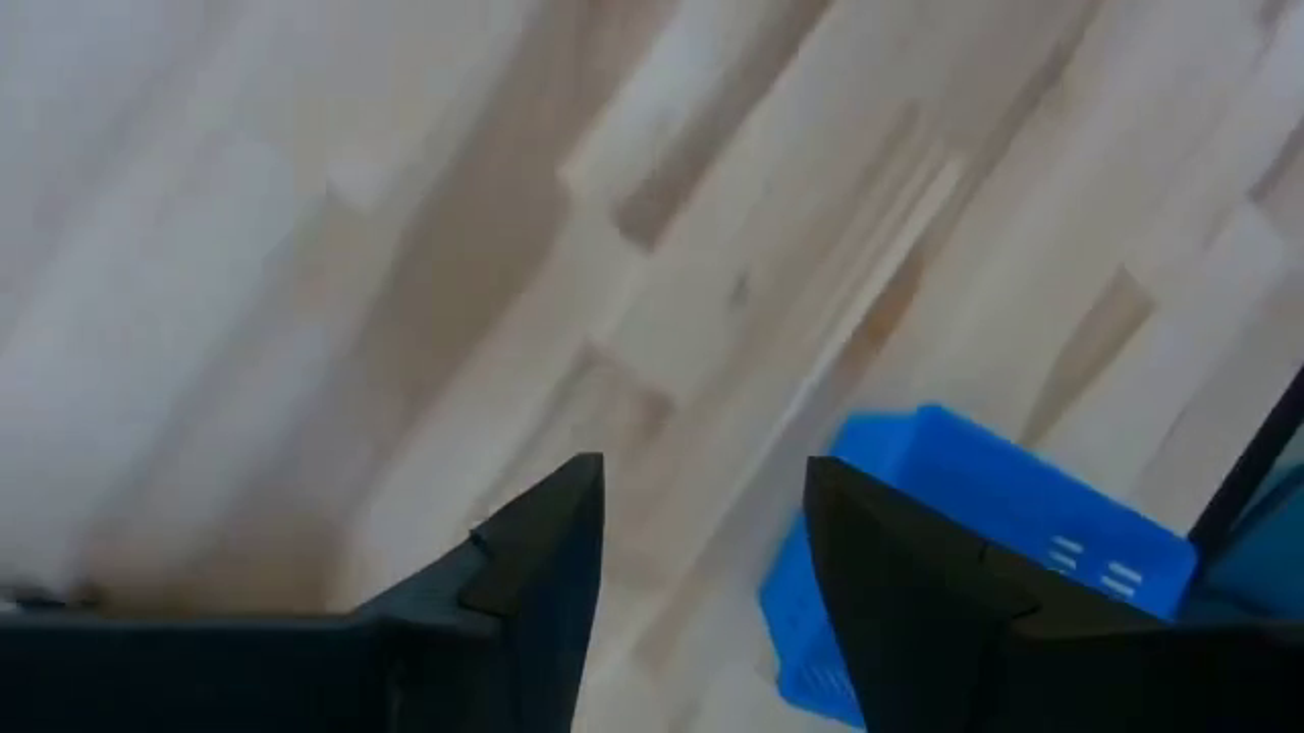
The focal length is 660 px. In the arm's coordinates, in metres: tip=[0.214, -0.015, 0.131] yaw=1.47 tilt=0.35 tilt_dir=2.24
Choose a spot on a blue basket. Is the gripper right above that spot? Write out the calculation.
Blue basket: at (1133, 562)
Where the gripper would land: (586, 381)
Error right in the image ≈ 0.224 m
Error up in the image ≈ -0.079 m
Image right, in the arm's axes = (cos(yaw), sin(yaw)) = (cos(1.47), sin(1.47)) = (0.101, 0.995)
Image up, in the arm's axes = (-sin(yaw), cos(yaw)) = (-0.995, 0.101)
Move = error right × image right + error up × image up = 0.224 × (0.101, 0.995) + (-0.079) × (-0.995, 0.101) = (0.101, 0.215) m
New position = tip + move = (0.214, -0.015) + (0.101, 0.215) = (0.315, 0.200) m
Distance to move = √(0.101² + 0.215²) = 0.238 m
Lined up (within 0.02 m)? 0.238 ≥ 0.02, so no
